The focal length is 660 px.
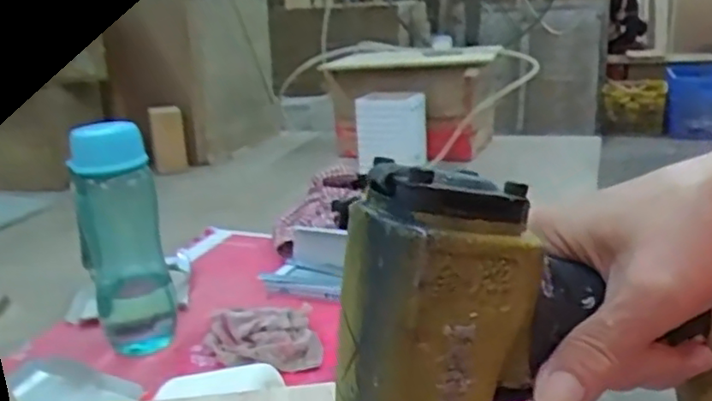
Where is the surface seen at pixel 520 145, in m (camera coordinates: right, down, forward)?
(0.366, -0.123, 1.466)

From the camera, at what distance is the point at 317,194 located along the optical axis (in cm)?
103.0

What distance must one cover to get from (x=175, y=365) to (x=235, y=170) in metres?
0.781

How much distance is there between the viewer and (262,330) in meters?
0.659

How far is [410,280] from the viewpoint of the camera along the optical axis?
0.686 ft

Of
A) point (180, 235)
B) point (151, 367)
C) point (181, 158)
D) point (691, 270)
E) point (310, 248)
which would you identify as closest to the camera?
point (691, 270)

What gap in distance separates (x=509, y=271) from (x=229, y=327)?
50.4 centimetres

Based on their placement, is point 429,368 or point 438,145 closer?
point 429,368

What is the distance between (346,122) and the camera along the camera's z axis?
55.87 inches

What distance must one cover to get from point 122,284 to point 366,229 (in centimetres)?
54.2

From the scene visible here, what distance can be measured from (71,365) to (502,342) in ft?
1.762

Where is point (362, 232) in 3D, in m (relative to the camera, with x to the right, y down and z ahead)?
(0.002, 0.011, 0.234)

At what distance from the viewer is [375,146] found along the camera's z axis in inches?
49.15

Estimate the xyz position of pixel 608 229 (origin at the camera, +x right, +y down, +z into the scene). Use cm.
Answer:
(9.8, 1.1, 25.5)

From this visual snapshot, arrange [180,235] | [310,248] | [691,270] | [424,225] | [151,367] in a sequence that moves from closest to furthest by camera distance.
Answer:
[424,225]
[691,270]
[151,367]
[310,248]
[180,235]

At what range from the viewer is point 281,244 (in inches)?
35.33

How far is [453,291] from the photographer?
21.6 centimetres

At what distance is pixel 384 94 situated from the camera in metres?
1.321

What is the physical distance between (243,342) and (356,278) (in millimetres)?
453

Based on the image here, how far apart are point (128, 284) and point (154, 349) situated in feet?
0.243

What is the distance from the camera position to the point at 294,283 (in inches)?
31.74

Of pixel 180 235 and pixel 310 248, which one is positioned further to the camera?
pixel 180 235

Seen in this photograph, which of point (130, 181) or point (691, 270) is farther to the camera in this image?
point (130, 181)
